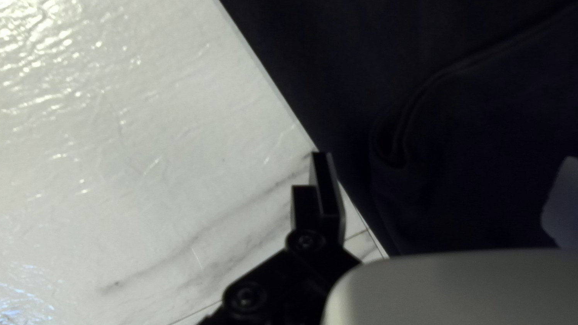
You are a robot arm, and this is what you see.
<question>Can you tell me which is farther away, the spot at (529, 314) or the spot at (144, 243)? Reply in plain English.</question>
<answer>The farther one is the spot at (144, 243).</answer>
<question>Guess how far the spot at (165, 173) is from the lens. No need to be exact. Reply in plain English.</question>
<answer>Roughly 19 centimetres.</answer>
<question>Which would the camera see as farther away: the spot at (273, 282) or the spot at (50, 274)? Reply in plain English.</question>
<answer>The spot at (50, 274) is further away.</answer>
